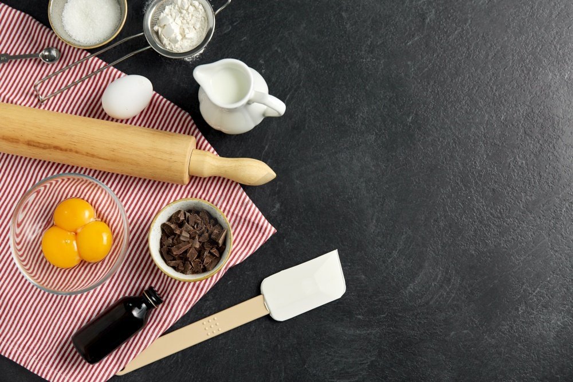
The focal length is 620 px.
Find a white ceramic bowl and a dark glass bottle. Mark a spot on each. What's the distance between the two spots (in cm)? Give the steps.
White ceramic bowl: pixel (165, 217), depth ≈ 66.4 cm
Dark glass bottle: pixel (115, 326), depth ≈ 66.0 cm
Offset in the image plane ≈ 12.7 cm
Depth offset = 66.4 − 66.0 = 0.4 cm
Distance = √(offset in the image plane² + depth offset²) = √(12.7² + 0.4²) = 12.7 cm
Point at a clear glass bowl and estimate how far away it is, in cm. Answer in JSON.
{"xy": [42, 219], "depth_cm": 66.9}
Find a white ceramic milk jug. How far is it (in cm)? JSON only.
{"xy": [234, 96], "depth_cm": 62.3}
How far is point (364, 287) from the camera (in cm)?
71.7
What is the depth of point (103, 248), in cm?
65.0
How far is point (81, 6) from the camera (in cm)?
67.0
